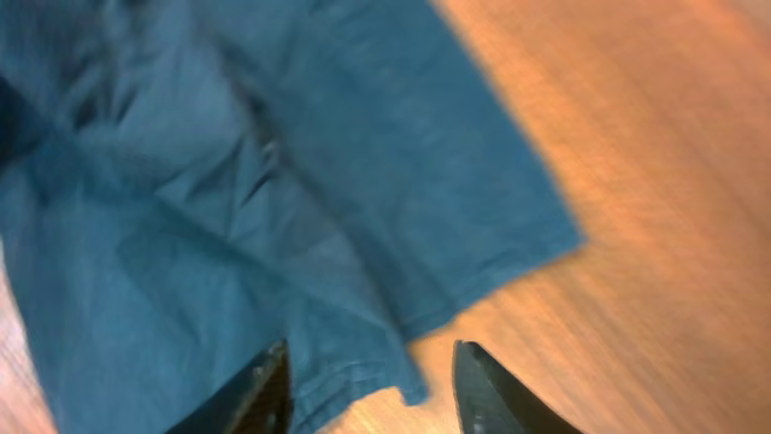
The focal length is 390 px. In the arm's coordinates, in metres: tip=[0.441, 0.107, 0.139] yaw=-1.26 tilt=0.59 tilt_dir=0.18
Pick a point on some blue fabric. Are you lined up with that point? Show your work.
Blue fabric: at (274, 180)
Where the gripper would land: (361, 312)
Offset right in the image ≈ -0.056 m
Offset up in the image ≈ 0.079 m
Image right, in the arm's axes = (cos(yaw), sin(yaw)) = (cos(-1.26), sin(-1.26)) = (0.306, -0.952)
Image up, in the arm's axes = (-sin(yaw), cos(yaw)) = (0.952, 0.306)
Move = offset right * image right + offset up * image up = -0.056 * (0.306, -0.952) + 0.079 * (0.952, 0.306) = (0.058, 0.077) m
Goal = tip + move = (0.441, 0.107) + (0.058, 0.077) = (0.499, 0.184) m
Distance to move = sqrt(0.058^2 + 0.077^2) = 0.096 m
Lined up (within 0.02 m)? 0.096 >= 0.02, so no
